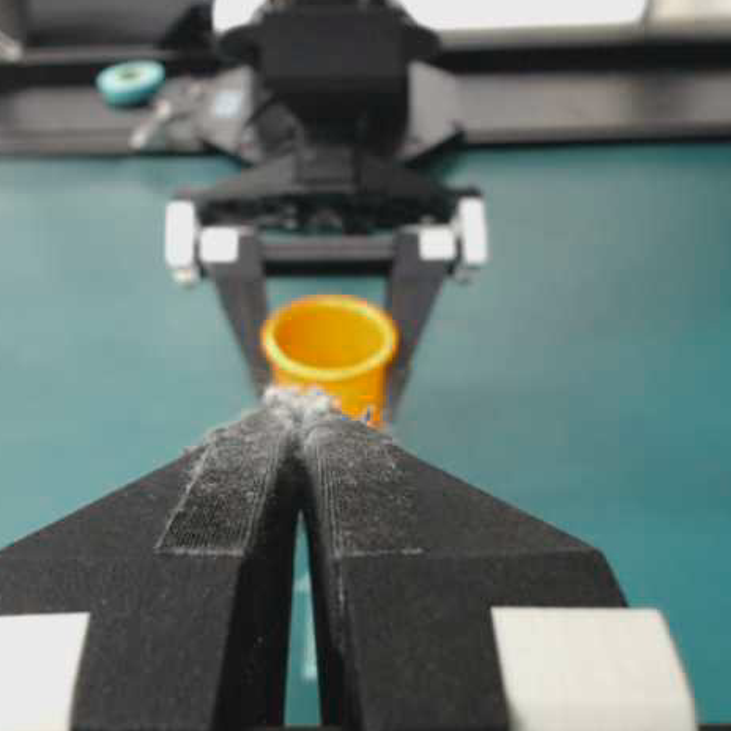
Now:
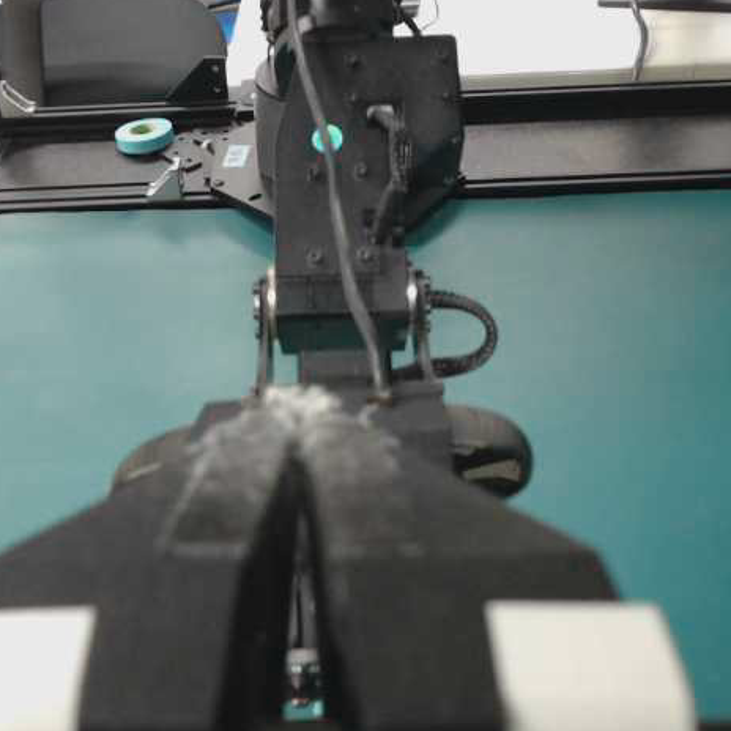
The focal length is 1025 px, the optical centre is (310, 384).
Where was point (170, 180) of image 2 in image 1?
[158, 127]
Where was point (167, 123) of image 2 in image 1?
[155, 67]
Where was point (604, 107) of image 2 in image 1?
[607, 58]
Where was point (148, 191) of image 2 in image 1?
[136, 136]
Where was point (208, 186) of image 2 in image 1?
[197, 135]
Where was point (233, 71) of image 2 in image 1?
[221, 18]
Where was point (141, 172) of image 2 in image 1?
[127, 118]
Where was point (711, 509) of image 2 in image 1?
[716, 472]
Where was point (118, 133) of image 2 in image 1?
[104, 76]
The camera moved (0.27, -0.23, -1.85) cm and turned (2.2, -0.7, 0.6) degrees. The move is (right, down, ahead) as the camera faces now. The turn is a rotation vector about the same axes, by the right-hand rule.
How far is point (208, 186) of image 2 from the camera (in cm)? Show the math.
Match in image 1: (197, 135)
Lens distortion: small
Without the rotation = (197, 135) rotated by (-2.2, 0.7, -0.6) degrees = (208, 178)
Disparity in y = 178 − 186 = -8 px, too small to triangulate
Depth ≈ 71.5 cm
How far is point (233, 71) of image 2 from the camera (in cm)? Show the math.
Match in image 1: (221, 18)
Lens distortion: small
Without the rotation = (221, 18) rotated by (-2.2, 0.7, -0.6) degrees = (231, 63)
Disparity in y = 63 − 71 = -8 px, too small to triangulate
Depth ≈ 84.7 cm
